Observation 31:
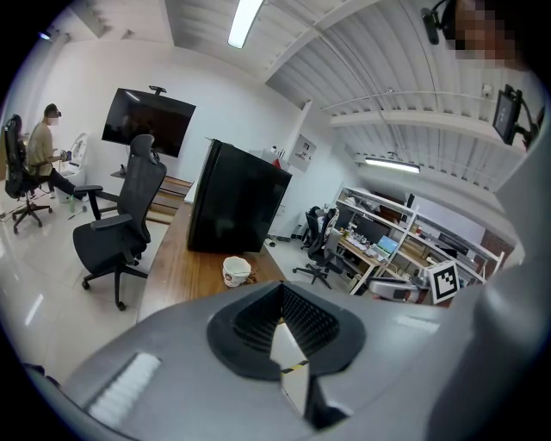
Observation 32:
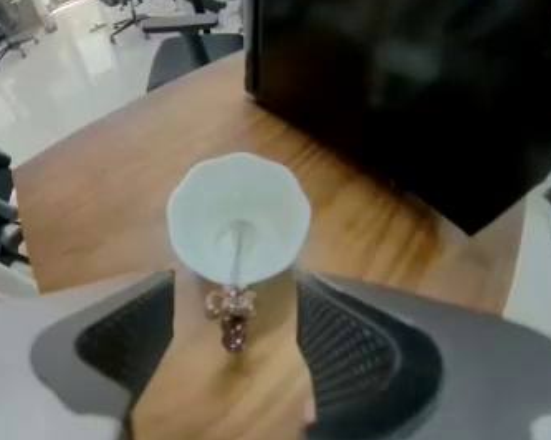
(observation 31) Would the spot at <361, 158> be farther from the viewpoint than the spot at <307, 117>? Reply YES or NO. YES
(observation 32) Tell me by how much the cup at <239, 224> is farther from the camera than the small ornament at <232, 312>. My estimate is 0.2 ft.
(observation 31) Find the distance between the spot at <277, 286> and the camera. It's 0.3 ft away.
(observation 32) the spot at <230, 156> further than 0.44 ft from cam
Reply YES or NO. YES
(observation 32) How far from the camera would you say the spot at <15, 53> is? The depth is 5.5 ft.
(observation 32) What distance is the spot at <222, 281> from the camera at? Its depth is about 0.5 ft.
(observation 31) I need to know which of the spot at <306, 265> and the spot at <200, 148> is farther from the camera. My answer is the spot at <306, 265>.
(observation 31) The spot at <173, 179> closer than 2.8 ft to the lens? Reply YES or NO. NO
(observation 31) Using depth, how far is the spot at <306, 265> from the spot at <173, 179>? ~8.6 ft
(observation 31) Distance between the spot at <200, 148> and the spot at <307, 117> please Around 6.3 ft.
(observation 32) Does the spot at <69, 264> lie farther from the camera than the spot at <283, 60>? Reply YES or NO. NO
